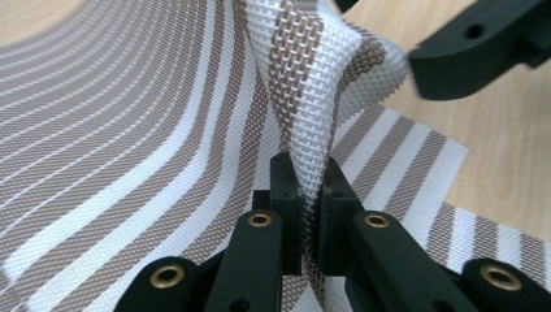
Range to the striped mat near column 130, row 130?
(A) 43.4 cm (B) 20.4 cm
B
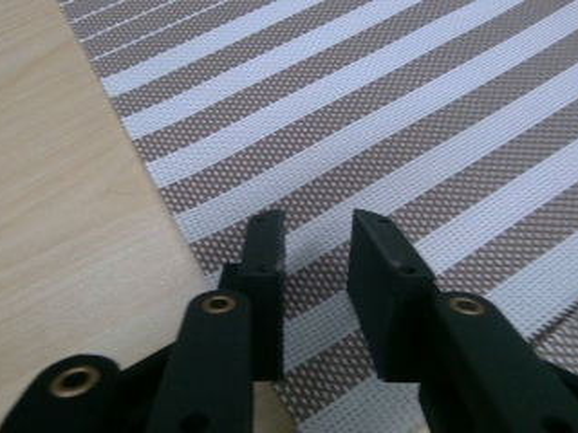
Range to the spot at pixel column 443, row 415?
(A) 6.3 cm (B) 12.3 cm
A
